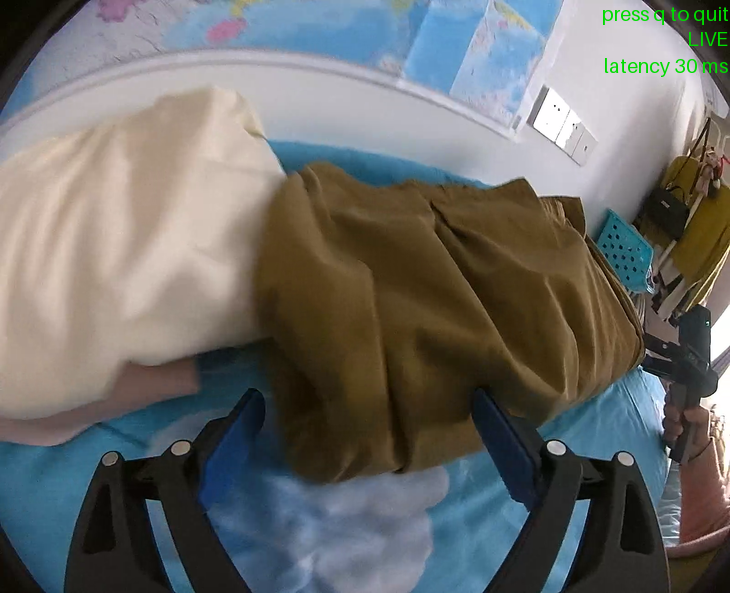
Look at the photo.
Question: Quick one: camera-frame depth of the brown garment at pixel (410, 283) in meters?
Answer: 0.119 m

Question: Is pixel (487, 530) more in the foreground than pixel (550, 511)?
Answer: nope

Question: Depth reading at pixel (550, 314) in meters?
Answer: 0.114 m

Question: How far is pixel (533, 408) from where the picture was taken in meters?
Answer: 0.104 m

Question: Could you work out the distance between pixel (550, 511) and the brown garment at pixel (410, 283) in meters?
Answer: 0.099 m

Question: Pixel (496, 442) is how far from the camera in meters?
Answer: 0.083 m

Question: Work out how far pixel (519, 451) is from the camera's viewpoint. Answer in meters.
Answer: 0.067 m

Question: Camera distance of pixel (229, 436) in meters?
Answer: 0.076 m

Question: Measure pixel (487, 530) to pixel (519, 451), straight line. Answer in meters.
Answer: 0.115 m

